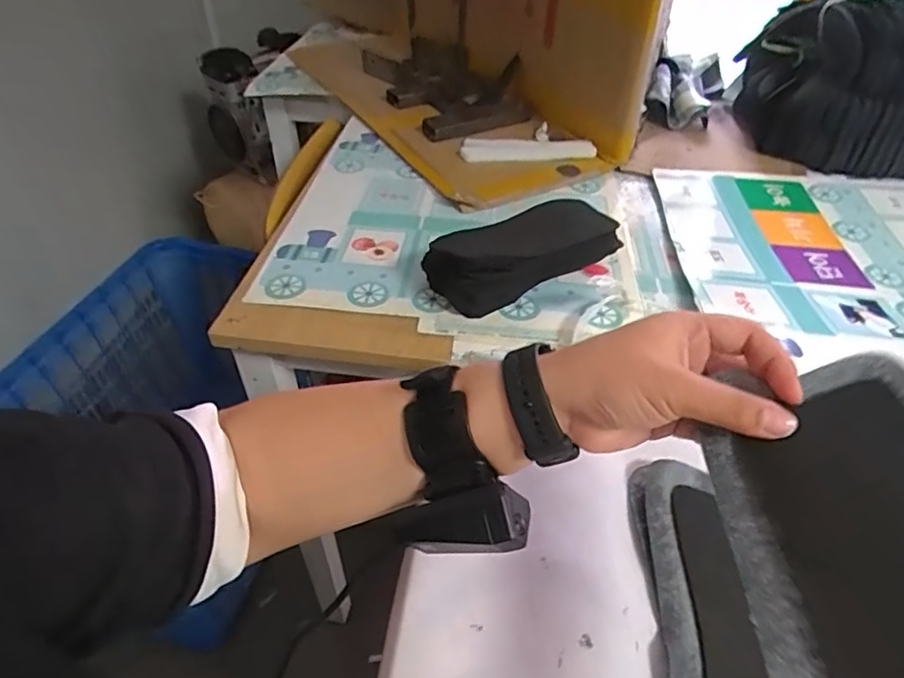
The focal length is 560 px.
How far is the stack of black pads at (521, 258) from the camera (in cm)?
55.7
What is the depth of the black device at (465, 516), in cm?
30.4
